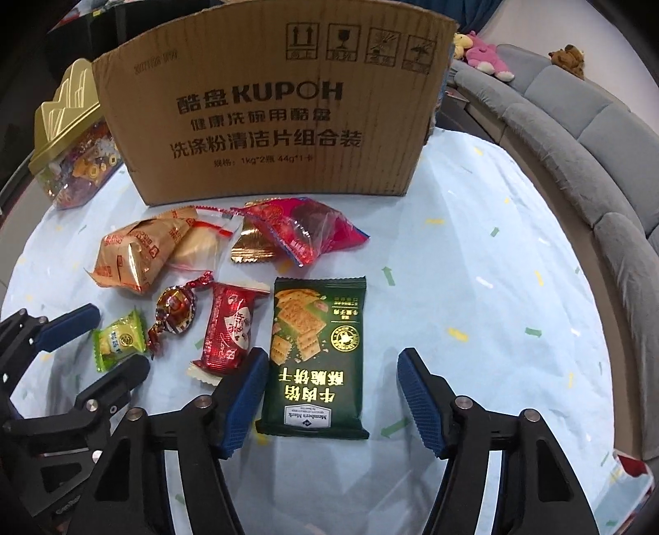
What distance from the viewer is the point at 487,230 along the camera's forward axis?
0.611 ft

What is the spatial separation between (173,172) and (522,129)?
1.15 m

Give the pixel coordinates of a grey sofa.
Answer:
(597, 165)

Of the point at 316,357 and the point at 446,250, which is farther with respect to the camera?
the point at 446,250

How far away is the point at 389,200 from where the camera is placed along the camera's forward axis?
0.19 metres

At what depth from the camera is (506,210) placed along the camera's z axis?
20.5cm

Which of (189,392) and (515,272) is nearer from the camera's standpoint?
(189,392)

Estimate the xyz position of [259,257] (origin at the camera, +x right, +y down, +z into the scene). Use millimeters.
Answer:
(-45, -16, 152)

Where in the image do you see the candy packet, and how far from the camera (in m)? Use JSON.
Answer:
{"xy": [120, 340], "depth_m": 0.108}

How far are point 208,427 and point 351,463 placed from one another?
7.1 centimetres

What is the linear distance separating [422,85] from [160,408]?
23.6 cm

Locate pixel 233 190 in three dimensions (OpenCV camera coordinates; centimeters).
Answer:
(-7.8, -7.2, 17.8)

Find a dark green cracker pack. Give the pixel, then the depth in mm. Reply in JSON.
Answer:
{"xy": [317, 358], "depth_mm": 117}

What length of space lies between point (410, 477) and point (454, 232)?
0.17 m

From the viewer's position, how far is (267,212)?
12.8 centimetres

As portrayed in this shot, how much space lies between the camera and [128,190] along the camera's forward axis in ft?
0.63

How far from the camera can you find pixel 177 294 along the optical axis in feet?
0.40

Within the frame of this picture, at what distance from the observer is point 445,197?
0.667 feet

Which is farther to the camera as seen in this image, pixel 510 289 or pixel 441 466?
pixel 510 289

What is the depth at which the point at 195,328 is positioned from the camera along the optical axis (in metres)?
0.13
